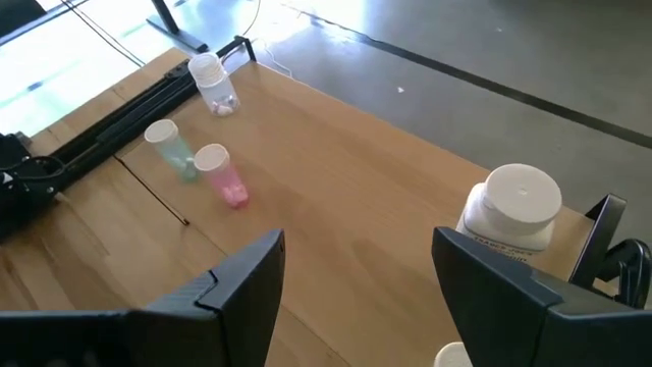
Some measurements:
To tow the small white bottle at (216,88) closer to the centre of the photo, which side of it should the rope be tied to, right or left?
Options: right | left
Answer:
right
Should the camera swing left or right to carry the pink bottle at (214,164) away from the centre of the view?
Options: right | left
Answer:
right
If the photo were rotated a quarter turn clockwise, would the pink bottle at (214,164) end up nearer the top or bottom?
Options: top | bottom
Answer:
top
